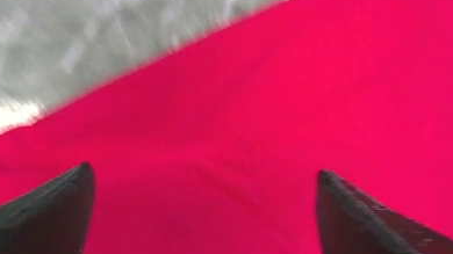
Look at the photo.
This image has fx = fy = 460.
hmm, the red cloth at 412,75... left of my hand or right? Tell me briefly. To line up with the red cloth at 412,75, the gripper must shift right.
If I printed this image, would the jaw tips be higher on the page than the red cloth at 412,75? No.
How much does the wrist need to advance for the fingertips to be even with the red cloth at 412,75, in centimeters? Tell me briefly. To be level with the red cloth at 412,75, the gripper must still advance 23.7cm.
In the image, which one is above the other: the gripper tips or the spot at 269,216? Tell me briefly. The gripper tips appear above the spot at 269,216 in the image.
